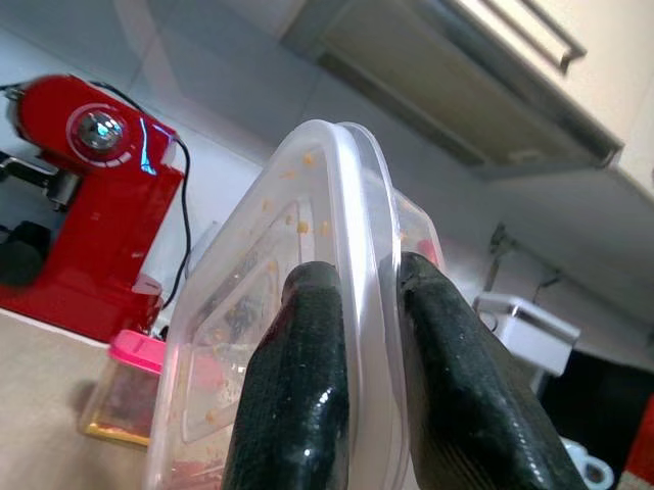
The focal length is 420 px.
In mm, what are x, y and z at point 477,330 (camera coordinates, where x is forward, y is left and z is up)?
(68, -25, -15)

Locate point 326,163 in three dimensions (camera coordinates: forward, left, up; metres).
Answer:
(0.131, 0.000, 0.024)

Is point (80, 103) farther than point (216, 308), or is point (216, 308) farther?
point (80, 103)

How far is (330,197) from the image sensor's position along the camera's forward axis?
4.58 inches

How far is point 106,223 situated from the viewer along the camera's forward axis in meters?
0.507

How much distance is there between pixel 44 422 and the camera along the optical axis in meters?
0.283

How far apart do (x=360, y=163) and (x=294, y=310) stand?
70mm

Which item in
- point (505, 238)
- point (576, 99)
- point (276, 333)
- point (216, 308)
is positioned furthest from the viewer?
point (505, 238)

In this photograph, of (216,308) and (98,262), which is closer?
(216,308)

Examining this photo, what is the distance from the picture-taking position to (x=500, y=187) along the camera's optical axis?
0.957 metres

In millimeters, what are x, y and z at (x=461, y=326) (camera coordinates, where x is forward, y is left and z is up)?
(67, -22, -14)

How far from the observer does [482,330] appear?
0.227 ft

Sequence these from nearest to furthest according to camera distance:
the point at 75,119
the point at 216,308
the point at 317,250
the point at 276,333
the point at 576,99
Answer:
the point at 276,333 → the point at 317,250 → the point at 216,308 → the point at 75,119 → the point at 576,99

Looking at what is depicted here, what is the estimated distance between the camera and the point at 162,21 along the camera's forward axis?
2.319 ft

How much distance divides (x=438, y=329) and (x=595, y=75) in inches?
31.22

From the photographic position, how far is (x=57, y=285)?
1.594ft

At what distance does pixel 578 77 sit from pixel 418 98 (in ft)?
0.891

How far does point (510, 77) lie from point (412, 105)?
218mm

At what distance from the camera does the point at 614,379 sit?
2.693ft

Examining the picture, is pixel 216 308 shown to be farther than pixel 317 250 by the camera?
Yes

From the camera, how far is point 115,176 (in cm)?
50.9

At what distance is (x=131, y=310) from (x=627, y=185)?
0.869 meters

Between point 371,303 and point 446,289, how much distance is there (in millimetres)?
16
